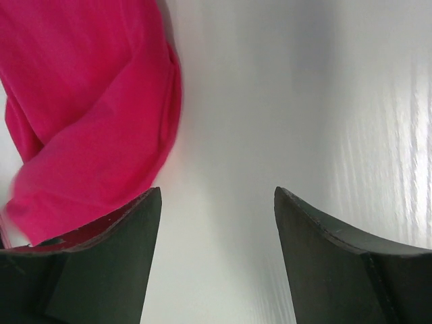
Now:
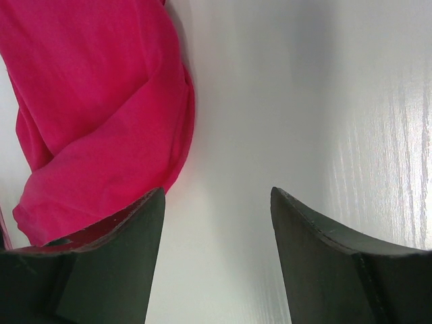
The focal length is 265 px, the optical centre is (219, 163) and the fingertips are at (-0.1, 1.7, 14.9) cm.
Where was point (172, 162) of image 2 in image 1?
[161, 147]
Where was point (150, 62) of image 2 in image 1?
[133, 39]
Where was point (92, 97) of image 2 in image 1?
[78, 81]
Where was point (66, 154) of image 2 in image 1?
[56, 142]
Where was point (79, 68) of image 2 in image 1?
[63, 51]
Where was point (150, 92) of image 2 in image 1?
[134, 71]
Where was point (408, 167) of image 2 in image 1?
[411, 166]
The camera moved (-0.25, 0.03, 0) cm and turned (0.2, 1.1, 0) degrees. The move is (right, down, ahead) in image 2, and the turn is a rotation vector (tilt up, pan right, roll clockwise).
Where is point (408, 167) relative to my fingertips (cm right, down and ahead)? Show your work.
In image 1: (411, 166)
Lens distortion: small
With the camera's turn undone = (411, 166) rotated by (-0.2, -1.1, 0) degrees = (403, 167)
Shift in x = 403 - 408 = -5 px, too small to triangulate
Estimated depth ~ 17.8 cm
Right of the camera ~ 12.9 cm
Down from the camera ~ 0.2 cm
Offset = (right, down, depth) - fingertips = (12.9, 0.2, 17.8) - (-0.1, 1.7, 14.9) = (13.0, -1.5, 2.9) cm
Is that point where the fingertips would close? no
